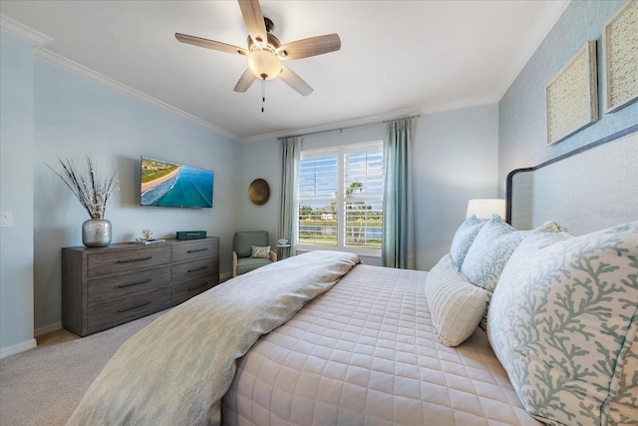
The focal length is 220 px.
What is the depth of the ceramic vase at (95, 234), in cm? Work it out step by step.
Endpoints: (81, 233), (111, 233)
Actual span ≈ 30.0 cm
Span in the image = 111 - 81 = 30 px
Depth = focal length · actual span / span in the image = 220 · 30.0 / 30 = 220.0 cm
